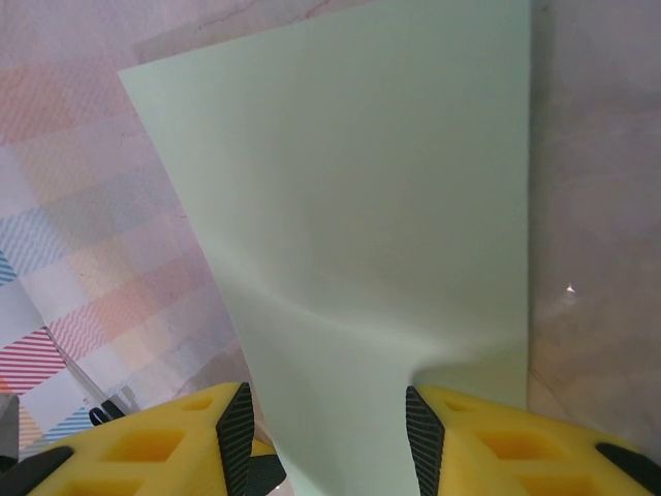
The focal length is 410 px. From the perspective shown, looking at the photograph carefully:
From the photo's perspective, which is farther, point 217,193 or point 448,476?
point 217,193

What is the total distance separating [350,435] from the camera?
123 mm

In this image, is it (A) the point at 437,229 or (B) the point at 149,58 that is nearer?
(A) the point at 437,229

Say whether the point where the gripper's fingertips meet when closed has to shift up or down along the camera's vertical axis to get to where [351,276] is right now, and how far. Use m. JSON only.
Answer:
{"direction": "up", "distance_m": 0.029}

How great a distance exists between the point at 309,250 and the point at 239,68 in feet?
0.134

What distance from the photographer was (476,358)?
0.248ft

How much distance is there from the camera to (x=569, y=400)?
0.067 meters

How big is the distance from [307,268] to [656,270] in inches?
2.57

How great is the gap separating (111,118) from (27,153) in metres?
0.126

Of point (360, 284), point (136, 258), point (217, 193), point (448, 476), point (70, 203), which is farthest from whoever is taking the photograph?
point (70, 203)

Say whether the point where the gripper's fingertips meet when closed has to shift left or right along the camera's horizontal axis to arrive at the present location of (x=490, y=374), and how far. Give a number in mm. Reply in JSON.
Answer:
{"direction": "right", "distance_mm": 29}

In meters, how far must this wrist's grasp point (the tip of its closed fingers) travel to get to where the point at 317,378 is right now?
0.027

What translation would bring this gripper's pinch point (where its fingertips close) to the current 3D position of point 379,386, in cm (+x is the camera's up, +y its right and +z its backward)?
(0.1, 1.2, -0.8)

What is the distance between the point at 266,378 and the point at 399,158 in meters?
0.104

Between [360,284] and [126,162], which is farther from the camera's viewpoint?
[126,162]

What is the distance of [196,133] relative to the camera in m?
0.101

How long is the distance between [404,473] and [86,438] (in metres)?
0.083

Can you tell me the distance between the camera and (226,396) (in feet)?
0.266

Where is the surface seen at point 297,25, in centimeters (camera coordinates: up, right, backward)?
(3.7, -0.5, -6.7)

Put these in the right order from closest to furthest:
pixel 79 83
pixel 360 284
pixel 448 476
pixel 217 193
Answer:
pixel 448 476 < pixel 360 284 < pixel 217 193 < pixel 79 83

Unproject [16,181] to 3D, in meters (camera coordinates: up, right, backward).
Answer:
(0.045, -0.206, -0.267)

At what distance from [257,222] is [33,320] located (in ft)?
2.117

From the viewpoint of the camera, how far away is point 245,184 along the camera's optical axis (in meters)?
0.098

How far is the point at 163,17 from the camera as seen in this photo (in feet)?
0.290

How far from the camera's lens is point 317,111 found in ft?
0.239

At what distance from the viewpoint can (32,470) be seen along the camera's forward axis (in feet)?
0.189

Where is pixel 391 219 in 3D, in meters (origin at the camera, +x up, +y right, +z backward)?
(0.005, 0.012, -0.073)
